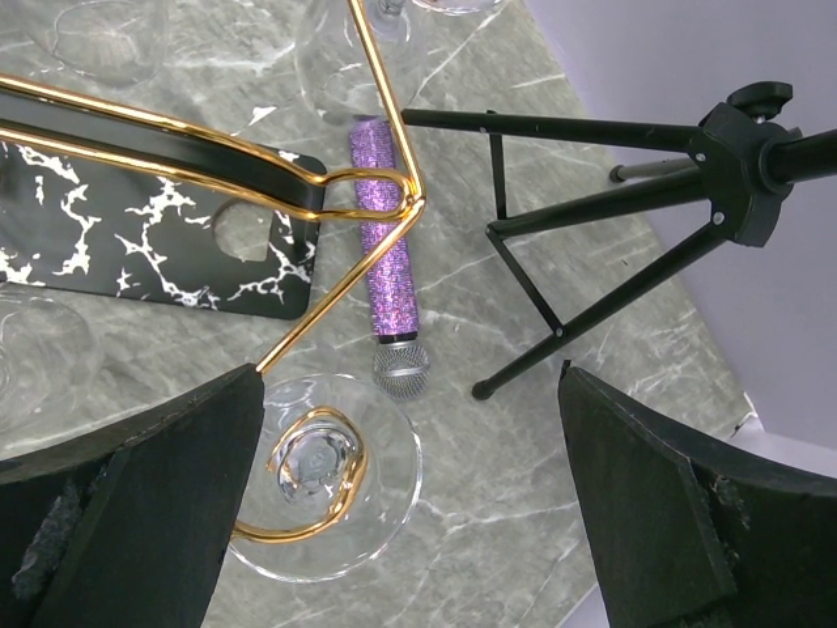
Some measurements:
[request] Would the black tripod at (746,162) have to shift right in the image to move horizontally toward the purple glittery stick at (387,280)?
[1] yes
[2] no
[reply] [2]
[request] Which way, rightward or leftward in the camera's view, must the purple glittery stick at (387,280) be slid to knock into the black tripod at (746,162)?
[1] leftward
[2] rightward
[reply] [2]
